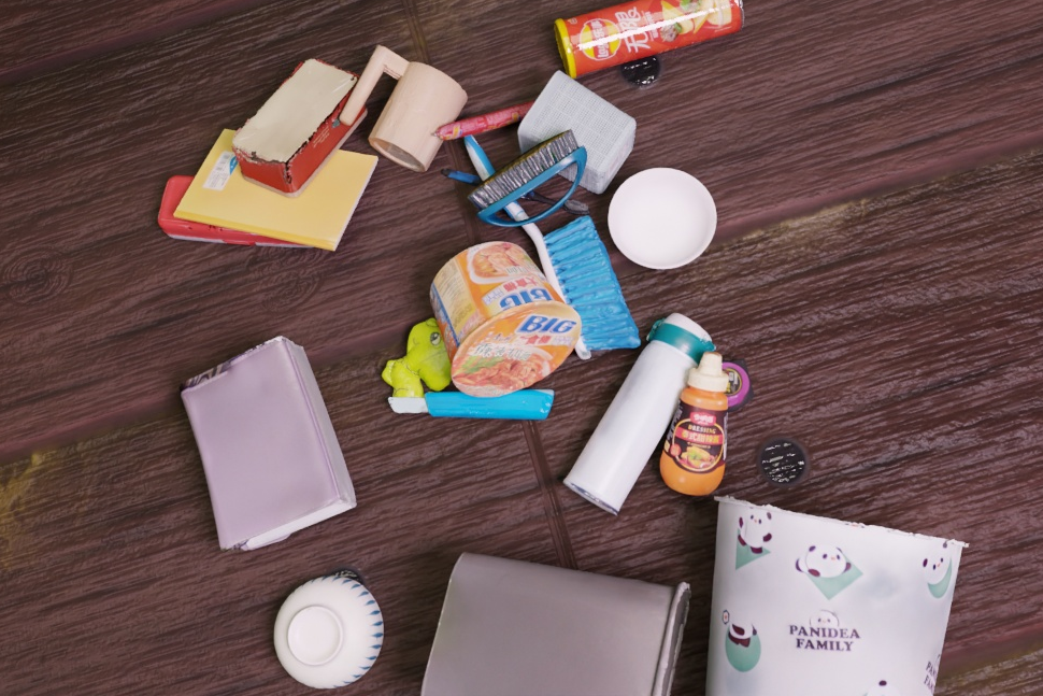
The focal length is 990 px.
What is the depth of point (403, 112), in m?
1.13
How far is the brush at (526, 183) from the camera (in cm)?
109.3
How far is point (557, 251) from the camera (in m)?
1.10
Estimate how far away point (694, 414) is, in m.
1.00
